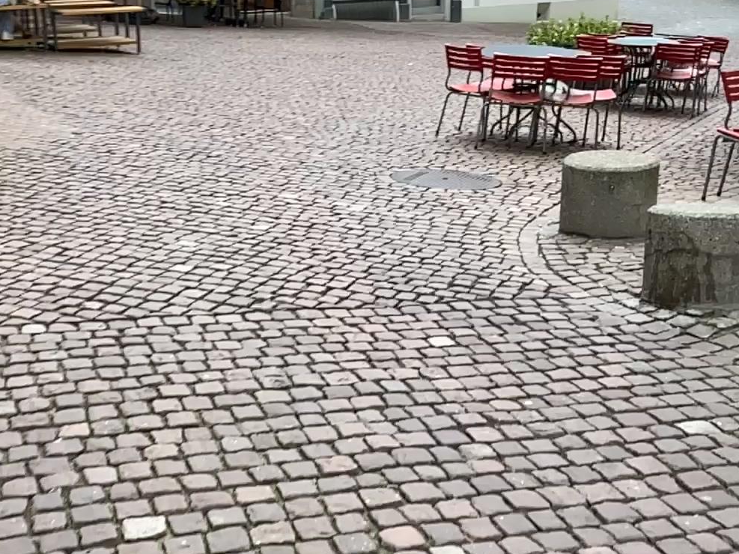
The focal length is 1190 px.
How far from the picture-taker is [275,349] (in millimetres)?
4255

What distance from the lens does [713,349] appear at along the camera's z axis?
451 centimetres

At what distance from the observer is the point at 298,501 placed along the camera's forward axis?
313cm

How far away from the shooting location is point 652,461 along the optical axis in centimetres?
347

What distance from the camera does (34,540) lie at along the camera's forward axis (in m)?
2.88

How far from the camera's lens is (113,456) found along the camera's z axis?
11.0 feet

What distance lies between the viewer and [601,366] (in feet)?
14.0

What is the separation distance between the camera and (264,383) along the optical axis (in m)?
3.94

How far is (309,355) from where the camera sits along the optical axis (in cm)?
422
